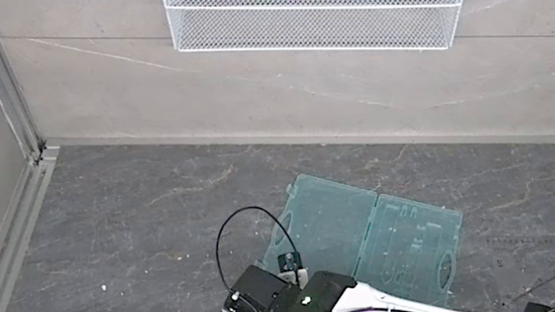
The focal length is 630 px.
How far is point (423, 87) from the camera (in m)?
1.175
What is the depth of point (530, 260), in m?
1.058
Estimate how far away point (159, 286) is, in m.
1.032
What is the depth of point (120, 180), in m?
1.175
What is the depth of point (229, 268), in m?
1.049
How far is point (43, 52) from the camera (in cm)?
111.0
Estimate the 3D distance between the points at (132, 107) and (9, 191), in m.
0.289
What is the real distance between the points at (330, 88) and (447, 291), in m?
0.429
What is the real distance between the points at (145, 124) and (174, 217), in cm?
23.3
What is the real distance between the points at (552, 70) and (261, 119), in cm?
55.1
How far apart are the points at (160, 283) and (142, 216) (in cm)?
15.1
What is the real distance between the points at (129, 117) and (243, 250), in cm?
38.1
